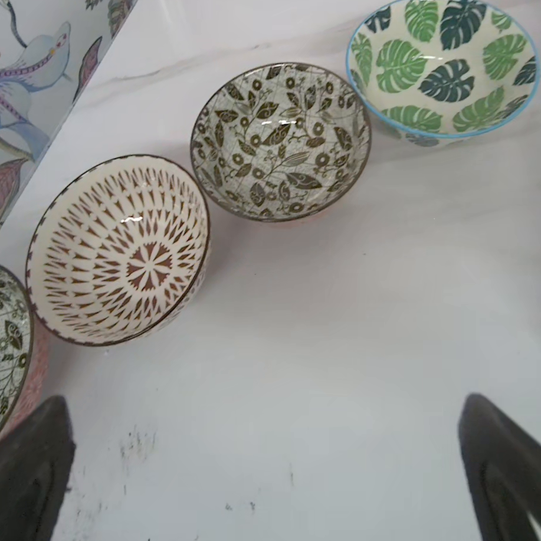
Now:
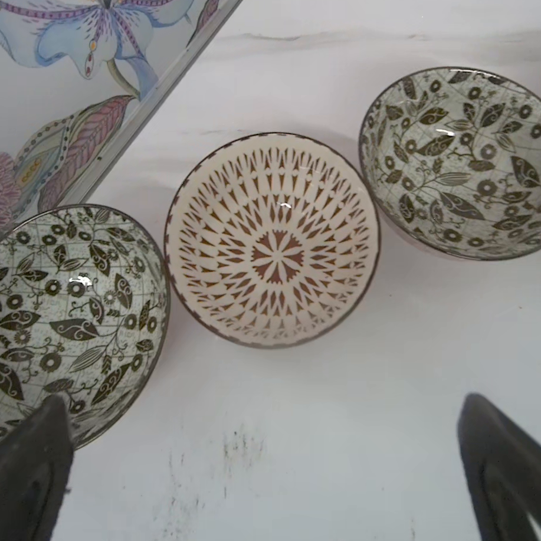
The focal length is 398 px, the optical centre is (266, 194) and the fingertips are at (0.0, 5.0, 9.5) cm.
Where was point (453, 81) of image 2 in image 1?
[270, 76]
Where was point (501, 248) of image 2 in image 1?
[324, 206]
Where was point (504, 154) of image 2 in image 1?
[329, 127]
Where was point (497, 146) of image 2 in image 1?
[322, 122]
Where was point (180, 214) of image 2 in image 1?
[42, 249]
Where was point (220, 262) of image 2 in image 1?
[96, 284]
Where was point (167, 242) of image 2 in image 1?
[29, 276]
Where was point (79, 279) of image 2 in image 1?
out of view
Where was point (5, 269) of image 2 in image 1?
out of view
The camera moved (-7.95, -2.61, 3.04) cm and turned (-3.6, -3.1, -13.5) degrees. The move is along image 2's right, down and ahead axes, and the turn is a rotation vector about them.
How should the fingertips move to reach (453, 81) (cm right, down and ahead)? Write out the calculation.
Same point in image 1: (270, 76)
Lens distortion: small
Without the rotation = (270, 76) rotated by (3.6, 3.1, 13.5) degrees = (323, 55)
Disparity in x = 323 − 453 = -130 px
Pixels from centre = 323 − 266 = 57 px
Depth = (focal length × move right − pixels from centre × move ahead) / disparity = (398 × (-7.95) − 57 × 3.04) / (-130) = (-3164.1 − 173.28) / (-130) = -3337.38 / (-130) = 25.7 cm
Right of the camera ≈ 12.0 cm
Down from the camera ≈ -6.8 cm
Offset = (right, down, depth) − fingertips = (12.0, -6.8, 25.7) − (0.0, 5.0, 9.5) = (12.0, -11.8, 16.2) cm
If I closed now, would that point be between the fingertips? no
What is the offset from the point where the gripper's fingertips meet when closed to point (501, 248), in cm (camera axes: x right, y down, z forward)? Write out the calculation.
Same point in image 1: (324, 206)
Lens distortion: small
Without the rotation = (324, 206) rotated by (3.6, 3.1, 13.5) degrees = (344, 197)
Disparity in x = 344 − 501 = -157 px
Pixels from centre = 344 − 266 = 78 px
Depth = (focal length × move right − pixels from centre × move ahead) / disparity = (398 × (-7.95) − 78 × 3.04) / (-157) = (-3164.1 − 237.12) / (-157) = -3401.22 / (-157) = 21.7 cm
Right of the camera = (x − centre x) × depth / focal length = (501 − 266) × 21.7 / 398 = 12.8 cm
Down from the camera = (y − centre y) × depth / focal length = (248 − 194) × 21.7 / 398 = 2.9 cm
Offset = (right, down, depth) − fingertips = (12.8, 2.9, 21.7) − (0.0, 5.0, 9.5) = (12.8, -2.1, 12.2) cm
If I closed now, would that point be between the fingertips? no
